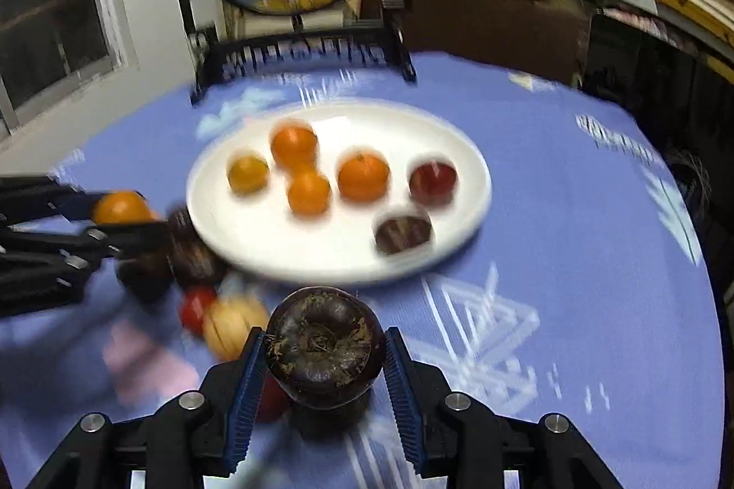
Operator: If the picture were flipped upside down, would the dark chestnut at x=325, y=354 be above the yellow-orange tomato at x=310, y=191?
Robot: Yes
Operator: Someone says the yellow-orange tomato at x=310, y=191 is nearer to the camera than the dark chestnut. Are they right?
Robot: No
